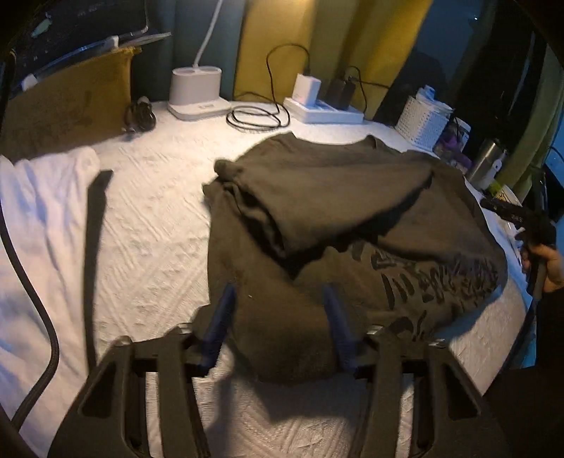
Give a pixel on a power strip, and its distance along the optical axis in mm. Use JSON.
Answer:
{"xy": [324, 111], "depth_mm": 367}

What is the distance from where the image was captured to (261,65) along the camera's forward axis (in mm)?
318

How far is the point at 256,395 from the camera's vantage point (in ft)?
0.343

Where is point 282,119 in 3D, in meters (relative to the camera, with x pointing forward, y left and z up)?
(0.350, -0.003, 0.202)

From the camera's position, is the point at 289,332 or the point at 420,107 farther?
the point at 420,107

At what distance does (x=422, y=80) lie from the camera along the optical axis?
0.352 m

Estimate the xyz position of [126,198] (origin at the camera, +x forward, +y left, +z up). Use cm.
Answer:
(16.9, 15.0, 3.3)

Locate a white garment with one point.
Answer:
[38,218]

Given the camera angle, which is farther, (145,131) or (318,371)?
(145,131)

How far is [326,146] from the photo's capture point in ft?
0.978

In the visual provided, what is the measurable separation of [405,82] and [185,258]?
0.586 metres

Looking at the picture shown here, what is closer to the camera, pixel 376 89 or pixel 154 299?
pixel 154 299

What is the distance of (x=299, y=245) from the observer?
0.147m

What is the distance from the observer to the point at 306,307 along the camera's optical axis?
0.124 metres

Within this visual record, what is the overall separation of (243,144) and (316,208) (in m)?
0.159

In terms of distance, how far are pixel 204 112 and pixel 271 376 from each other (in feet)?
1.155

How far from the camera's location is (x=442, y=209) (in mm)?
254

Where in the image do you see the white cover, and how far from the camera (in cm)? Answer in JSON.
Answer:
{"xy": [151, 225], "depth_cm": 16.0}

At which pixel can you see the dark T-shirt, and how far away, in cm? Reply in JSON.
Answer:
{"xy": [353, 211], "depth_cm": 17.6}

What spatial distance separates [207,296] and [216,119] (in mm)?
279

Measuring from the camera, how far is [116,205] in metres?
0.161
